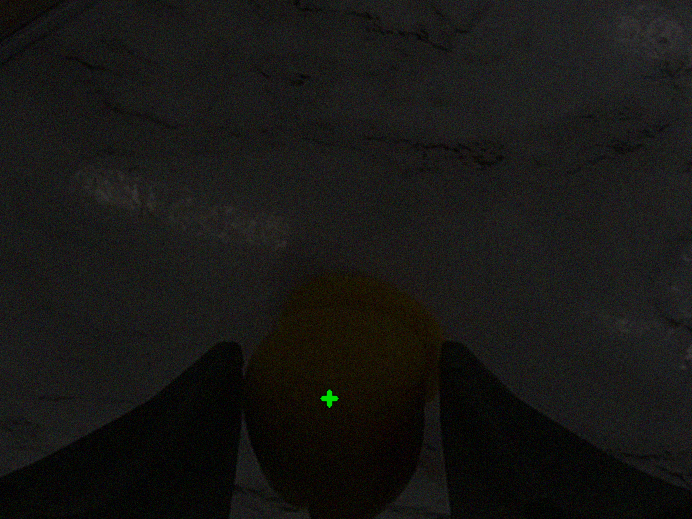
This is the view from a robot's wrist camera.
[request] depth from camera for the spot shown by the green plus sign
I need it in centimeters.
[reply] around 12.4cm
